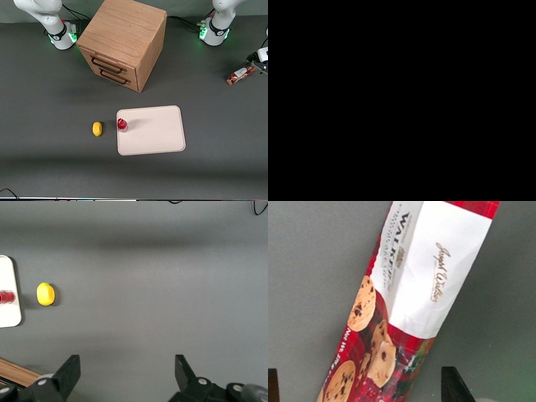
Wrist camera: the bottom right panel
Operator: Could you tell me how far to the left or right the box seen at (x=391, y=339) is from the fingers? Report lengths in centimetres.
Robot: 1.9 cm right.
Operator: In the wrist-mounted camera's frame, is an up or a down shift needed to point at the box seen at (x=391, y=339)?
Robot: Up.
